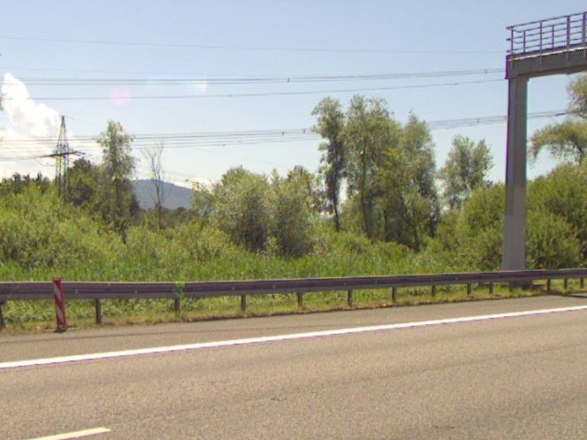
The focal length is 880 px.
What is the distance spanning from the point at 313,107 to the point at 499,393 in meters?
61.1

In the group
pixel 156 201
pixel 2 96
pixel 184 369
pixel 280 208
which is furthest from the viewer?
pixel 156 201

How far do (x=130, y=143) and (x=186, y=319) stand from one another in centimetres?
5313

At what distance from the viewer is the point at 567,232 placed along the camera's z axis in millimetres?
42360

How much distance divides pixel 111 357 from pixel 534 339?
22.5 feet

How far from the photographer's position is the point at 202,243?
128 feet

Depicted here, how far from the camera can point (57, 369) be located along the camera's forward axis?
32.9 feet

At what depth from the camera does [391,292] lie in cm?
2654

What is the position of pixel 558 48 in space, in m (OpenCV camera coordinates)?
(8.56, -5.48, 31.61)

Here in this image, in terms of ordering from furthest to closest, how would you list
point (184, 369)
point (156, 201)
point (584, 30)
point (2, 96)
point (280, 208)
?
point (156, 201) > point (280, 208) > point (2, 96) > point (584, 30) > point (184, 369)

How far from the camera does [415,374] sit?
1038 centimetres

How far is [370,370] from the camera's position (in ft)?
34.8

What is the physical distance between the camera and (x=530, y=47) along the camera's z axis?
32.3 m

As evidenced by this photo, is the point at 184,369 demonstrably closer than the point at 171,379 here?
No

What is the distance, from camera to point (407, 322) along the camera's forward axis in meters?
17.1

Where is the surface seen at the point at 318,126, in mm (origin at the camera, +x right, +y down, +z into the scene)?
(1687, -6990, 70465)

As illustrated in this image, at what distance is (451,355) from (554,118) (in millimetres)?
60271

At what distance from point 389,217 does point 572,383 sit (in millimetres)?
70549

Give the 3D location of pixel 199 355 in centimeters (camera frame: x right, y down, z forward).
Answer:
(-125, 172, 1151)

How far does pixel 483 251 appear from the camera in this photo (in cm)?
4868

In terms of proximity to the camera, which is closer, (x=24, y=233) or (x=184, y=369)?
(x=184, y=369)

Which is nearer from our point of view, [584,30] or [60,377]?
[60,377]

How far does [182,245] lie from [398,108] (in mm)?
40681
